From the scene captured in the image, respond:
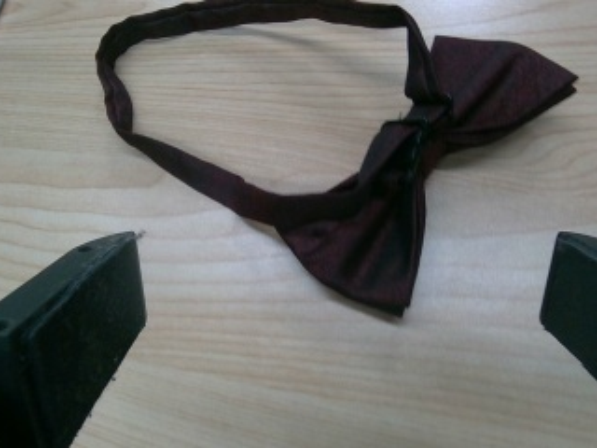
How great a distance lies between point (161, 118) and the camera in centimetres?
19.8

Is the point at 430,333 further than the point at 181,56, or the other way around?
the point at 181,56

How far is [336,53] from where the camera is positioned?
191mm

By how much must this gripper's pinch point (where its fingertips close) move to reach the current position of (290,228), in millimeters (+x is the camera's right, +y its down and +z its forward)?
(-15, -5, 45)

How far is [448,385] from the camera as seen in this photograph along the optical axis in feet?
0.448

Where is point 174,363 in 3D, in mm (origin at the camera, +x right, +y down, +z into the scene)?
(-48, 54, 157)

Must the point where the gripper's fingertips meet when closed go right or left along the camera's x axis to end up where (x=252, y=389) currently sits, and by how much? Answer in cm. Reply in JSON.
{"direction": "left", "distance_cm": 2.8}

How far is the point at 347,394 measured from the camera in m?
0.142

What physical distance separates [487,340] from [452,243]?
0.036m

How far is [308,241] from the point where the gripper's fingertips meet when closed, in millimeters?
41

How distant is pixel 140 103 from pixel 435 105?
142mm

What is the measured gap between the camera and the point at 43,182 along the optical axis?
19.9 cm

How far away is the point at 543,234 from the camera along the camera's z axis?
0.479ft

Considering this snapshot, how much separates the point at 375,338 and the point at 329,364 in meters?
0.019

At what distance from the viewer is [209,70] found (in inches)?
7.95

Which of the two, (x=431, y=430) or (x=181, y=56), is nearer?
(x=431, y=430)

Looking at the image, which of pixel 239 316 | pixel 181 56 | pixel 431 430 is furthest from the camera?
pixel 181 56

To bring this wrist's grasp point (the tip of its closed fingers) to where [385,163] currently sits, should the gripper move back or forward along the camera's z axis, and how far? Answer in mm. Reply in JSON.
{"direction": "forward", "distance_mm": 24}

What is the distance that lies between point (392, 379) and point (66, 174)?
0.571 feet

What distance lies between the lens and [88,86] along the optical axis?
8.42 inches

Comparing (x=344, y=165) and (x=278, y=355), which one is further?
(x=344, y=165)

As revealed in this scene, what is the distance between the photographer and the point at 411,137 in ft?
0.446

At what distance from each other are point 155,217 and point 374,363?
0.361 ft

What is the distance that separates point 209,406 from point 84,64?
18.7 cm

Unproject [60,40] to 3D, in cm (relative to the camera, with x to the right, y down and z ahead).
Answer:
(-13.4, -10.4, 23.0)

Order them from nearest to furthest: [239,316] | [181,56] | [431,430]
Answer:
[431,430]
[239,316]
[181,56]

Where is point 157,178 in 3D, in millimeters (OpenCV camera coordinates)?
(-64, -21, 186)
